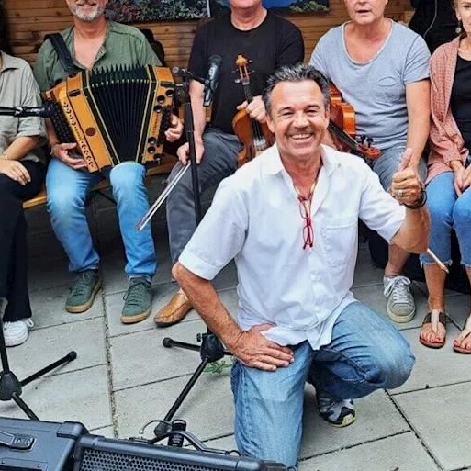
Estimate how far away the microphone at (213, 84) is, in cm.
304.3
